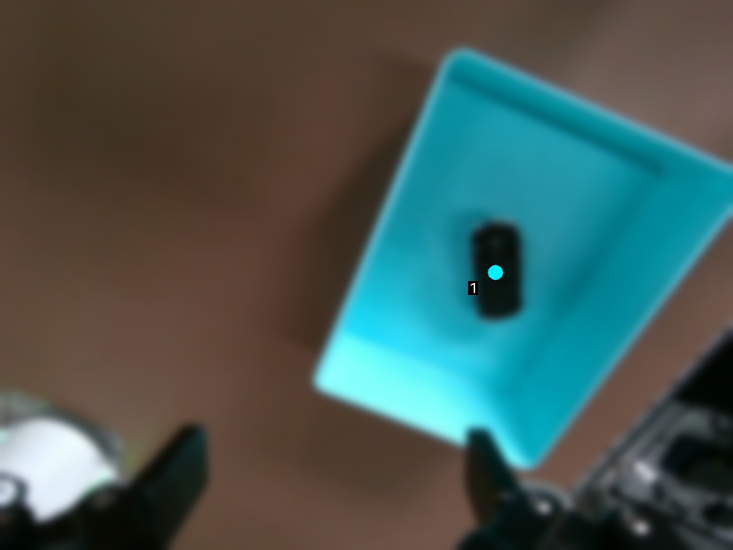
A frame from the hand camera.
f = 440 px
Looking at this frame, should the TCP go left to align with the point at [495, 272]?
No.
